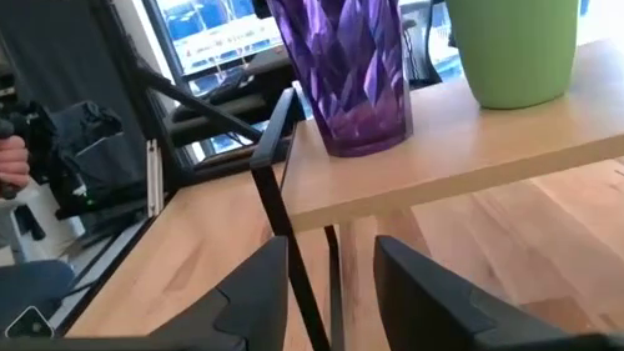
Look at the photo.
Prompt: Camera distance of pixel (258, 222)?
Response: 56.7 centimeters

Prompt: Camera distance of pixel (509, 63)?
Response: 24.7 centimeters

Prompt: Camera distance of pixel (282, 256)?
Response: 8.9 centimeters

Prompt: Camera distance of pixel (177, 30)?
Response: 373.2 centimeters

